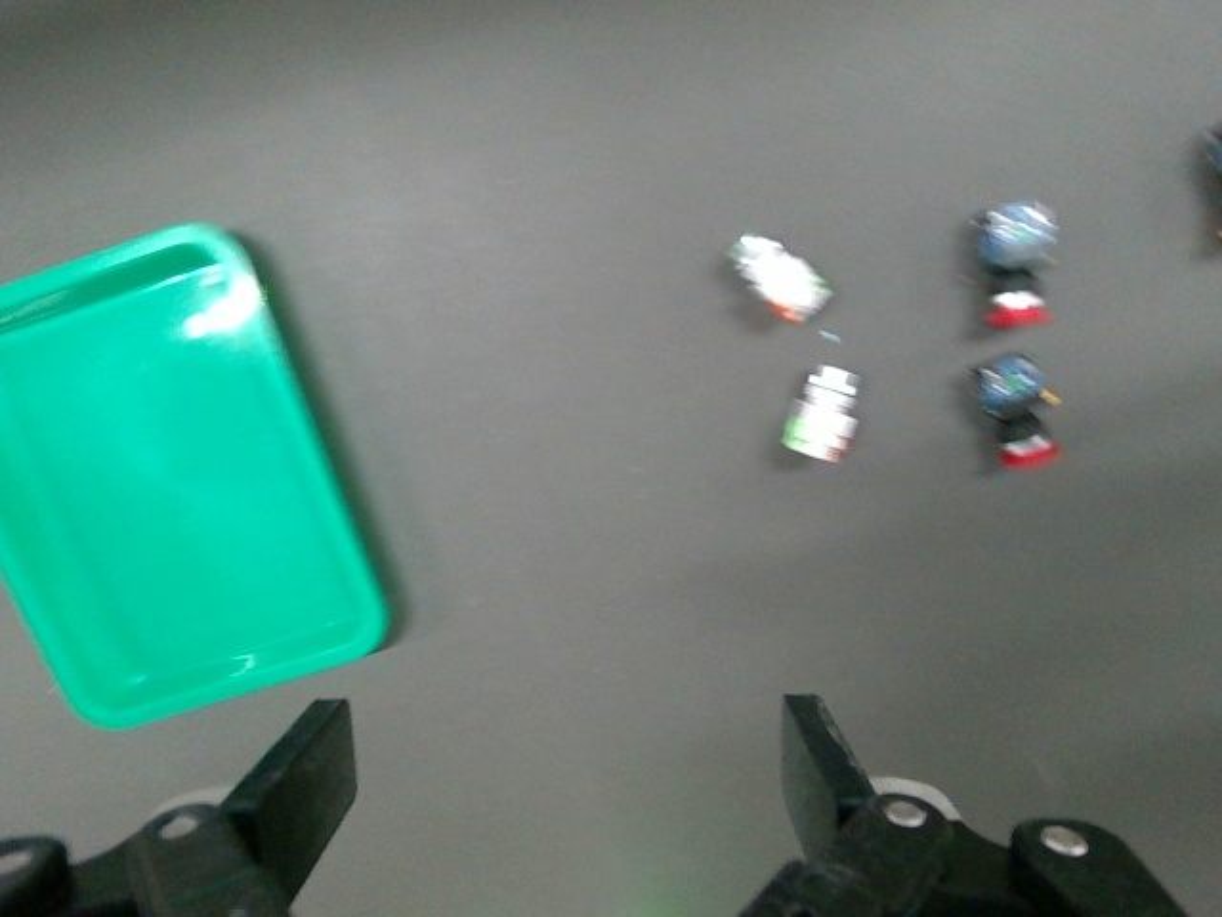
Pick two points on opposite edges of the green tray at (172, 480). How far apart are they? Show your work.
Actual size: about 33.3 cm
Edges: (71, 262), (234, 695)
Size in the image = sqrt((234 - 71)^2 + (695 - 262)^2) = 463 px
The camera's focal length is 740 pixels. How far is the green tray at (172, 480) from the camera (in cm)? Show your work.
Distance = focal length * actual size / size in the image = 740 * 33.3 / 463 = 53.2 cm
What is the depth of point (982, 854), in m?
0.10
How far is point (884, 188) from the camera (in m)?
0.51
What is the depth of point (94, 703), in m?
0.57
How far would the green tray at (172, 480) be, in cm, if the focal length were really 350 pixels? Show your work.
Distance = focal length * actual size / size in the image = 350 * 33.3 / 463 = 25.2 cm
